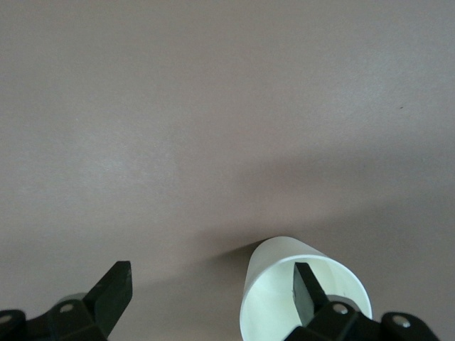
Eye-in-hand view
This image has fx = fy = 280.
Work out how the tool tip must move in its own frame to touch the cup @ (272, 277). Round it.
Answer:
Move the gripper 0.05 meters to the right, 0.04 meters down and 0.07 meters forward.
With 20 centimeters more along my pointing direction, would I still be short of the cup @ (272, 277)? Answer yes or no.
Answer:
no
